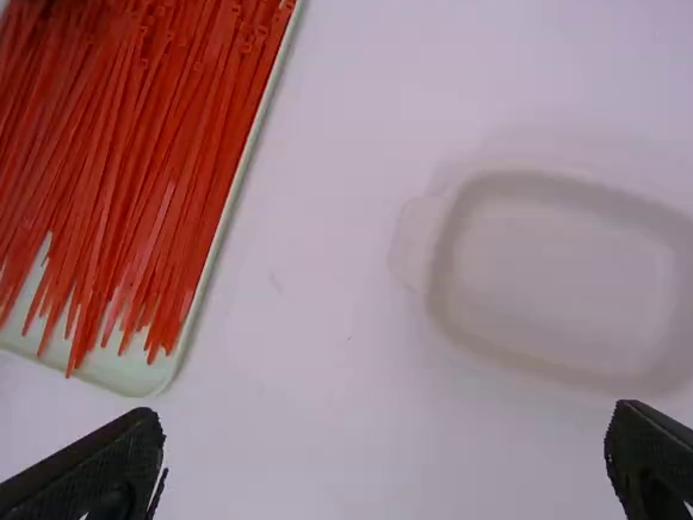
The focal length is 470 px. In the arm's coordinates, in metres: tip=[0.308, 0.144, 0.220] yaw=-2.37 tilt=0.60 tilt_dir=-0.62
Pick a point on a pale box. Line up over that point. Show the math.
Pale box: at (573, 278)
Spot straight below the gripper: (428, 353)
Error right in the image: about 0.105 m
Error up in the image: about 0.053 m
Image right, in the arm's axes = (cos(yaw), sin(yaw)) = (cos(-2.37), sin(-2.37)) = (-0.717, -0.697)
Image up, in the arm's axes = (-sin(yaw), cos(yaw)) = (0.697, -0.717)
Move = error right * image right + error up * image up = 0.105 * (-0.717, -0.697) + 0.053 * (0.697, -0.717) = (-0.038, -0.111) m
New position = tip + move = (0.308, 0.144) + (-0.038, -0.111) = (0.270, 0.033) m
Length of the move = sqrt((-0.038)^2 + (-0.111)^2) = 0.117 m
Lined up already (within 0.02 m)? 0.117 >= 0.02, so no
